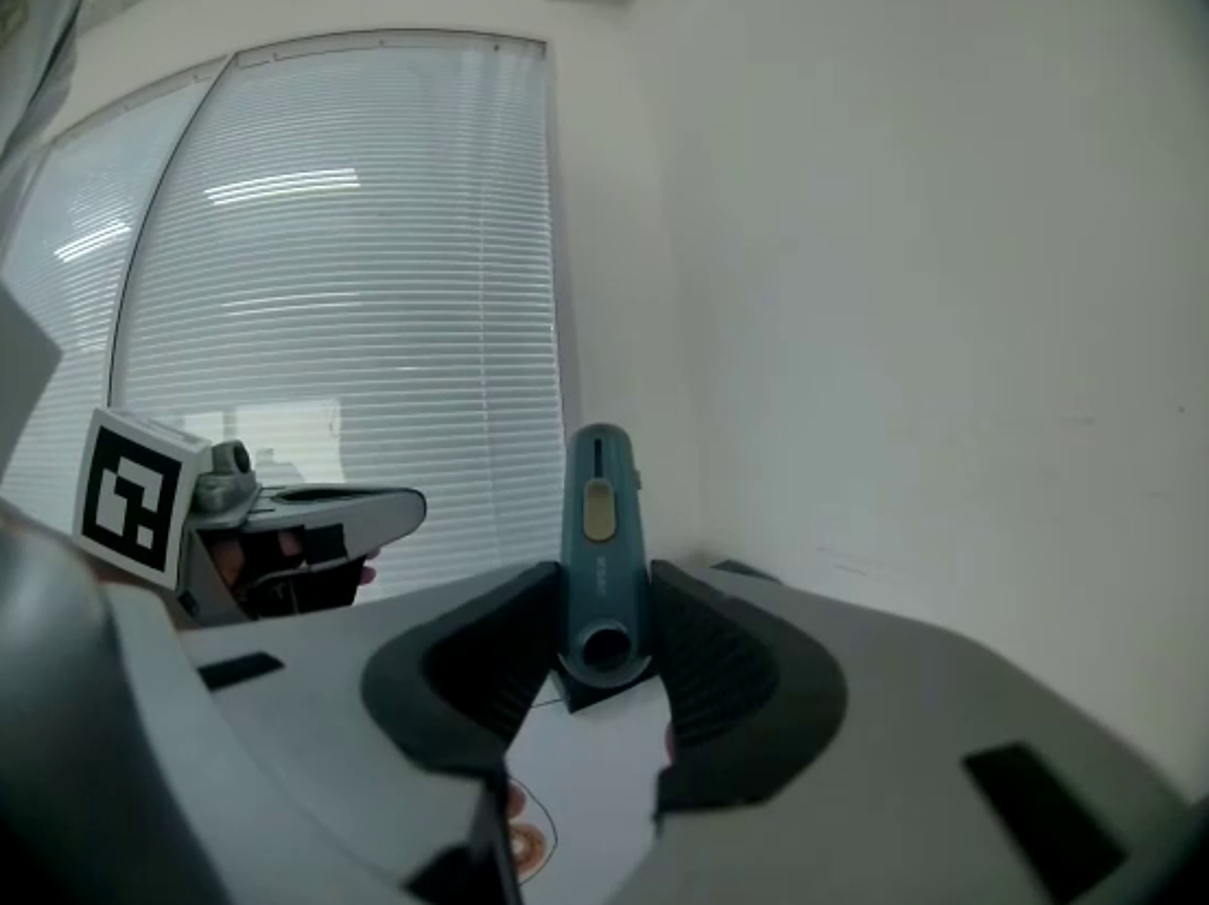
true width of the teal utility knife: 29 millimetres
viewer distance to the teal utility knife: 105 millimetres
